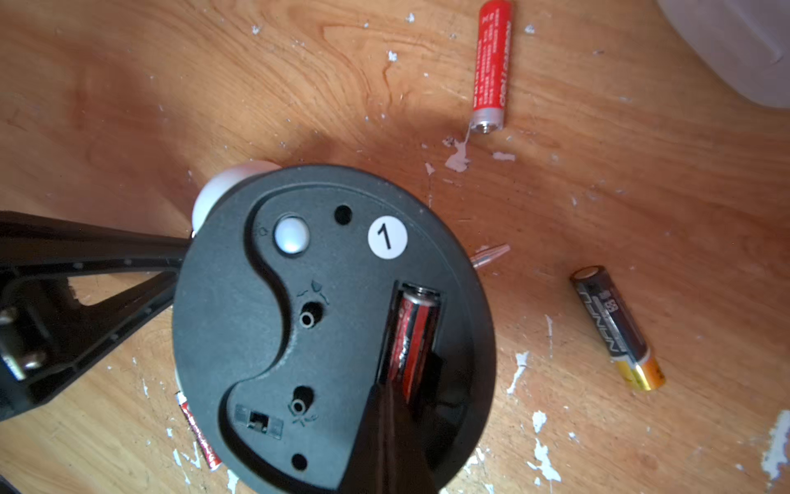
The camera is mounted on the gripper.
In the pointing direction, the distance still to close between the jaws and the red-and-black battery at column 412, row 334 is 0.6 centimetres.
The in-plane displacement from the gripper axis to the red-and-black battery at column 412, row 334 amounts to 0.8 centimetres right and 2.2 centimetres up.
